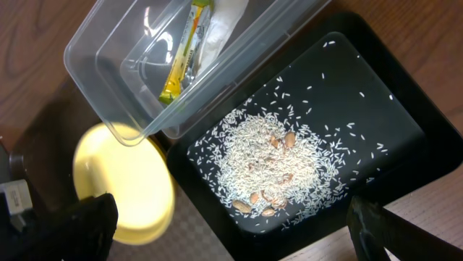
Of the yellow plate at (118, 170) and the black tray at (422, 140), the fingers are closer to the black tray.
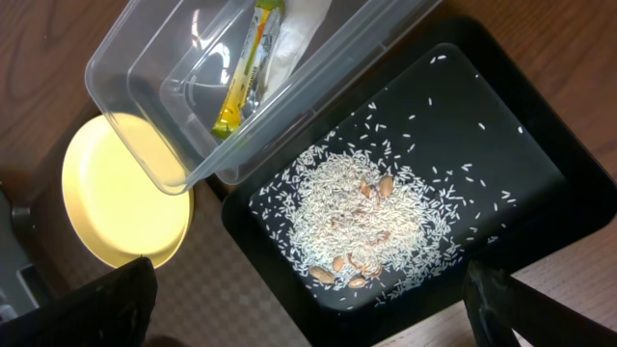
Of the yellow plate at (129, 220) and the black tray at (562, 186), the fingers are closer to the black tray.
